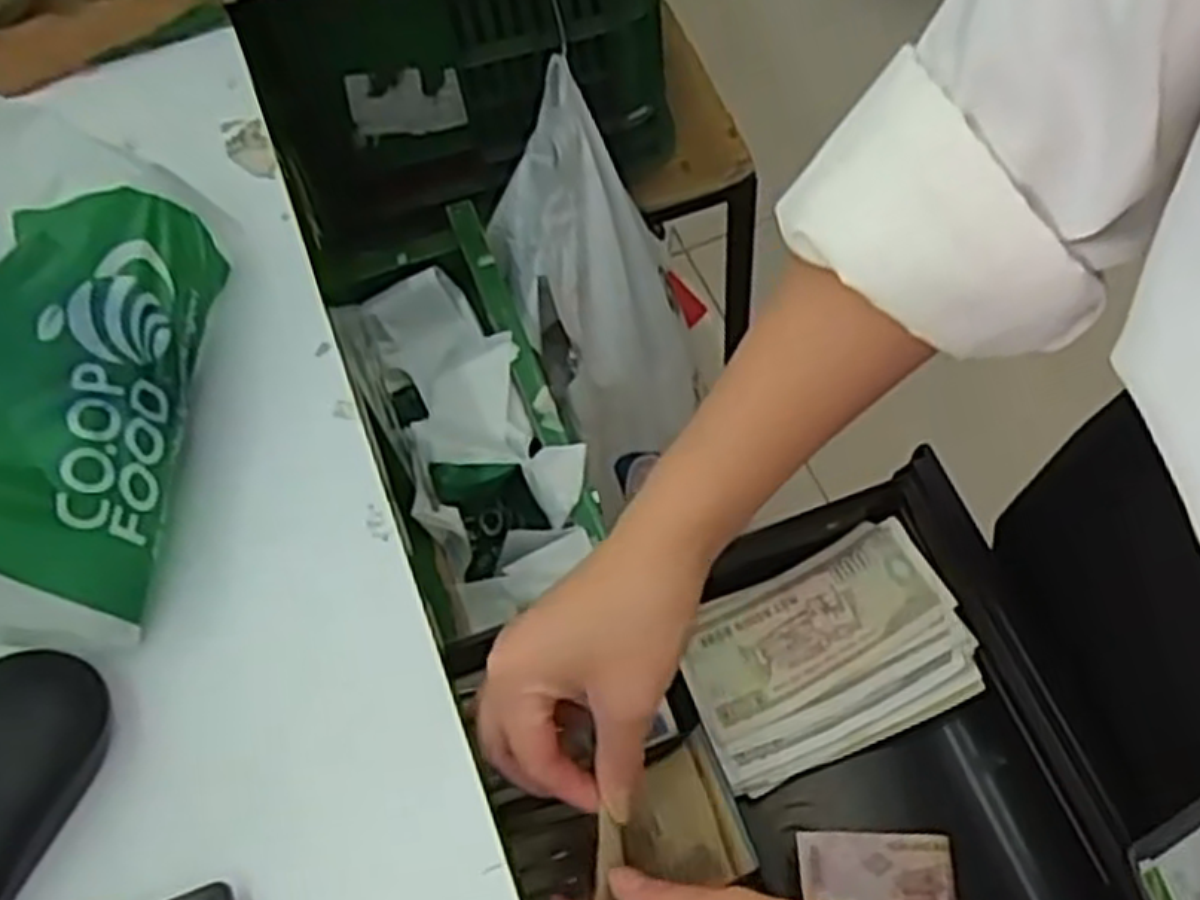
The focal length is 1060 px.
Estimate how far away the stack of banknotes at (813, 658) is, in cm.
49.7
